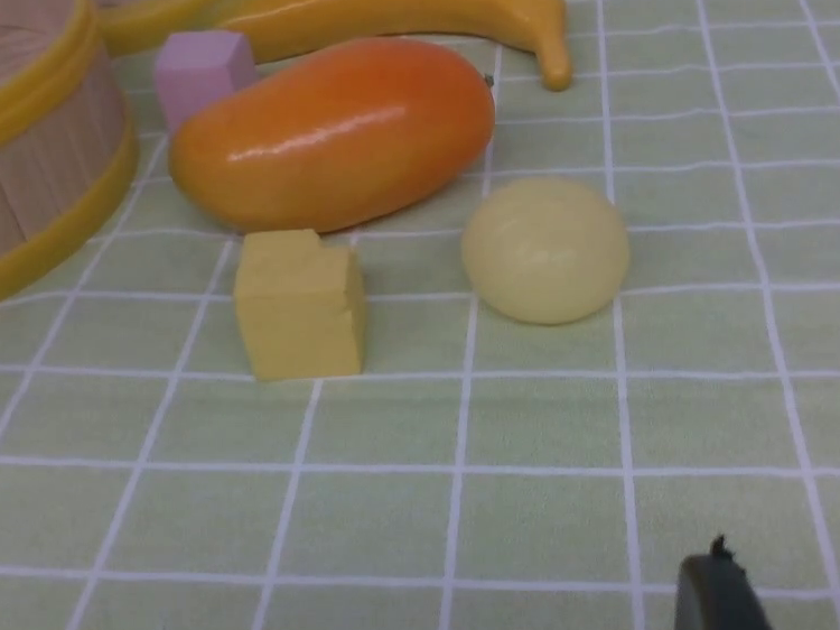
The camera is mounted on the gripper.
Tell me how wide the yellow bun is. Approx. 5.4 cm.
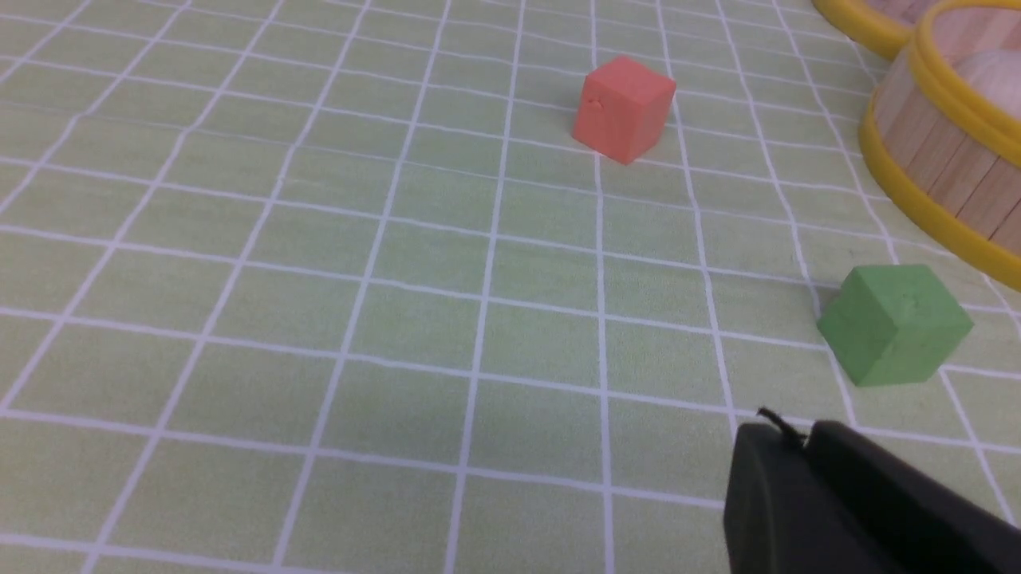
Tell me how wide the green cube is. Approx. 4.9 cm.
